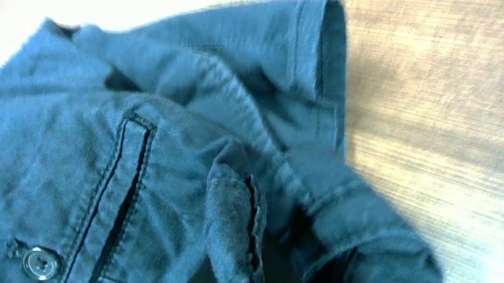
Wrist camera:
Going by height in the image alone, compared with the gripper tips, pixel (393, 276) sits lower.
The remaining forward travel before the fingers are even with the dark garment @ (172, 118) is 1.4 in.
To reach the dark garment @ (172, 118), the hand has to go left.
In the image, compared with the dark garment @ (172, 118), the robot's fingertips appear lower.
